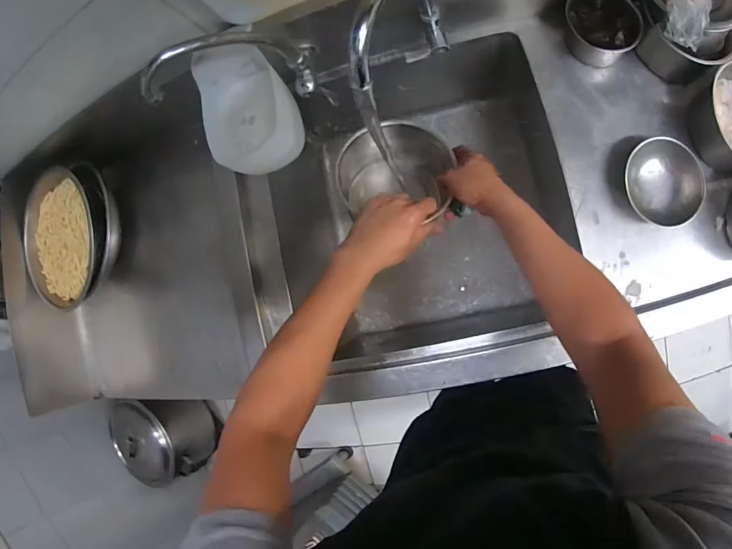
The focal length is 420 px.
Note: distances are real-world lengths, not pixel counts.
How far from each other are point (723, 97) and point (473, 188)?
43.8cm

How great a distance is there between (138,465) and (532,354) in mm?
1403

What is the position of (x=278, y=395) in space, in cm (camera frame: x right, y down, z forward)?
(-8.7, 11.9, 39.4)

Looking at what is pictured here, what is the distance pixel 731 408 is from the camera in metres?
0.99

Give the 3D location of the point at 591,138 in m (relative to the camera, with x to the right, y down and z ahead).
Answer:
(0.337, -0.202, 0.542)

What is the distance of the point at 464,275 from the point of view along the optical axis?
90.4 cm

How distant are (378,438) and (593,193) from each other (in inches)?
47.48

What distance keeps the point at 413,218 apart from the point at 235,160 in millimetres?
293

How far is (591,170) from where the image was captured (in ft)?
1.80

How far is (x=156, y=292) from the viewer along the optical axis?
856mm

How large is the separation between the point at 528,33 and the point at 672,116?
0.888 feet

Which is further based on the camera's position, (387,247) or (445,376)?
(445,376)

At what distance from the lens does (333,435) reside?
5.193 feet

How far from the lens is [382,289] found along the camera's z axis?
0.97 metres

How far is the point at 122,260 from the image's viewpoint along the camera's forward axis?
88.2cm

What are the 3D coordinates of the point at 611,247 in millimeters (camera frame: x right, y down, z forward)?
(364, -36, 549)

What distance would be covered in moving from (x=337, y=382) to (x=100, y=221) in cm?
59.1

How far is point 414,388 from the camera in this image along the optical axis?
2.009 ft

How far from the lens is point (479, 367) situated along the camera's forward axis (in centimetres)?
59.2

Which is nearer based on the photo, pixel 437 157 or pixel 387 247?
pixel 387 247
